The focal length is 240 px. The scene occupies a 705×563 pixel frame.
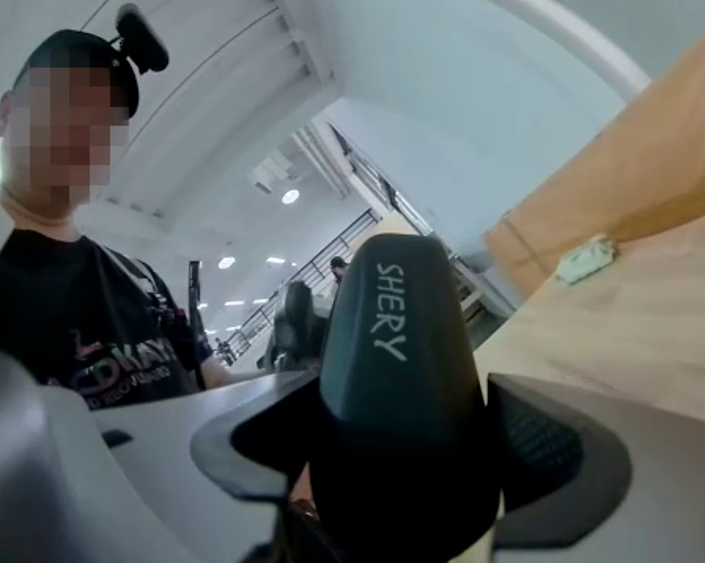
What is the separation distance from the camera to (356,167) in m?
4.854

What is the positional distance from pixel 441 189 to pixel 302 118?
1287 mm

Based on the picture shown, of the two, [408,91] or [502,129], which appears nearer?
[502,129]

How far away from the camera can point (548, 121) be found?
0.425m

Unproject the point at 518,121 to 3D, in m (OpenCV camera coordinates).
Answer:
(0.505, -0.504, 0.526)

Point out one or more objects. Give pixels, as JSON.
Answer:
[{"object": "case", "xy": [398, 348]}]

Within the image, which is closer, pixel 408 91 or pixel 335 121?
pixel 408 91

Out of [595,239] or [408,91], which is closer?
[595,239]

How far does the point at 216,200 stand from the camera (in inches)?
78.36

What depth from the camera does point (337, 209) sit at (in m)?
5.076

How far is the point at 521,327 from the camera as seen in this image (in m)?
0.543

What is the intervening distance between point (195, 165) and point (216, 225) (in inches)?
114.31

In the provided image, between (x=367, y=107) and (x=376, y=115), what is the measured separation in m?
0.112

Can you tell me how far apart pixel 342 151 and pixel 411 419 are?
5.373m

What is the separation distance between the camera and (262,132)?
1.679 metres

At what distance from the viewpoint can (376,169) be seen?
2579mm

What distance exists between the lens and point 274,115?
1.646m

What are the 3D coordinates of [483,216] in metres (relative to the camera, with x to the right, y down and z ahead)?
(0.768, -0.382, 1.217)
